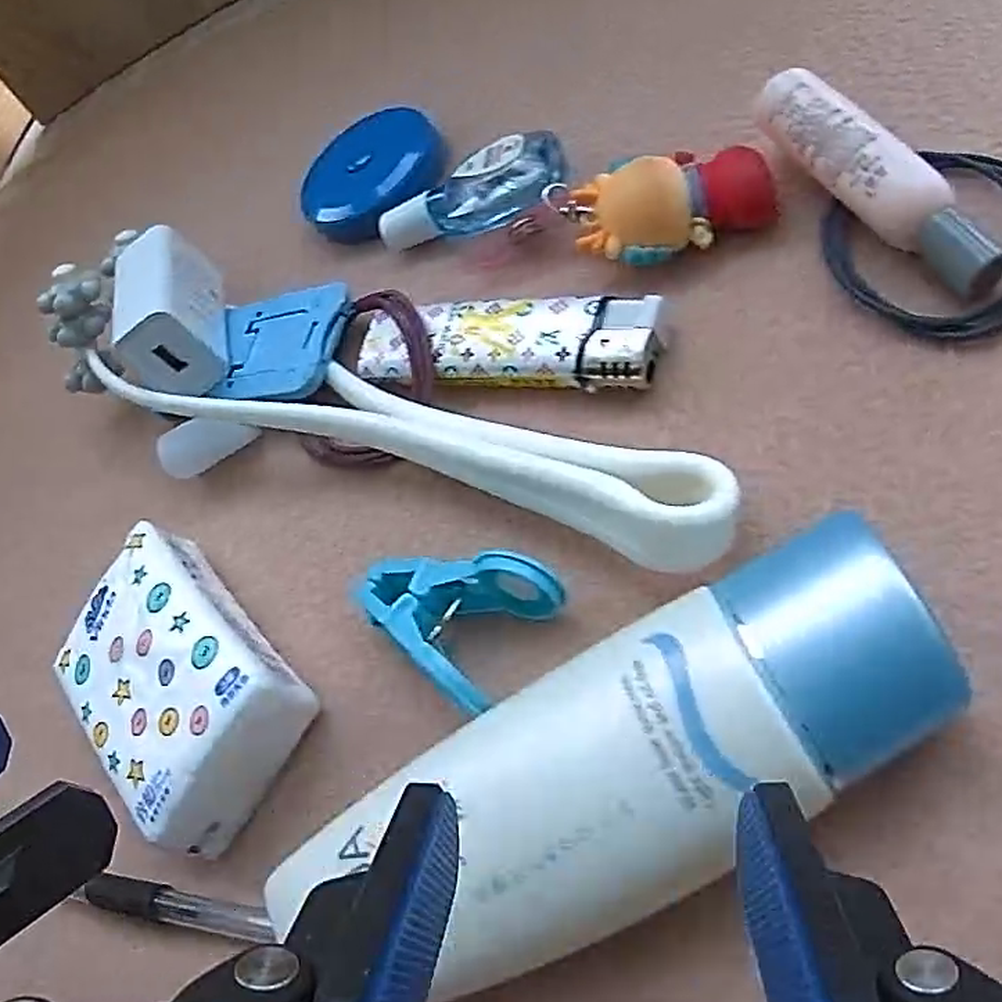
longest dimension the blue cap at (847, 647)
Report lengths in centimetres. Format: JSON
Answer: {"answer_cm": 4.1}
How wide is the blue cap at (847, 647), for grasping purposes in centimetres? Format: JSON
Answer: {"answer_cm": 2.8}
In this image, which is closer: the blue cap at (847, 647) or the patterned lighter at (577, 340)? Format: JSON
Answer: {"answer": "blue cap"}
